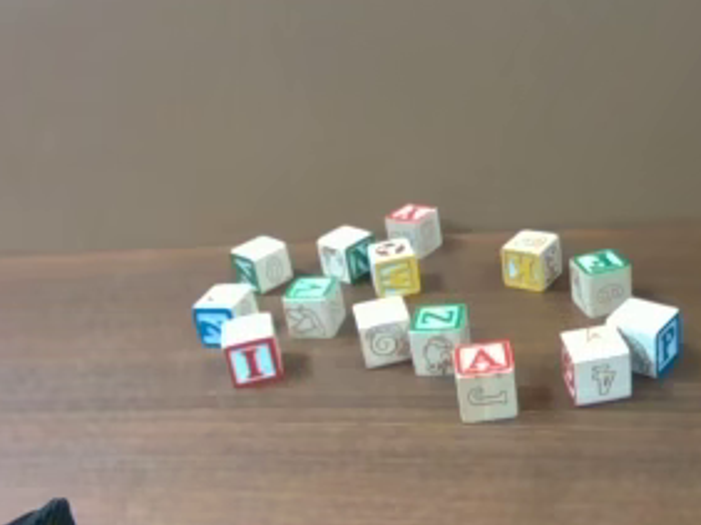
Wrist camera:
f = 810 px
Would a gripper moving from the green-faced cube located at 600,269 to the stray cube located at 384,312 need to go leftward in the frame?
yes
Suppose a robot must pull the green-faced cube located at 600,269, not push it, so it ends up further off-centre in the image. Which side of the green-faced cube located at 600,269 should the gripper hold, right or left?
right
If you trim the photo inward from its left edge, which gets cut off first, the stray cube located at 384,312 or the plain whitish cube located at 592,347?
the stray cube
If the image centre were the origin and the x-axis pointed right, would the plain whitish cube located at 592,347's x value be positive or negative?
positive
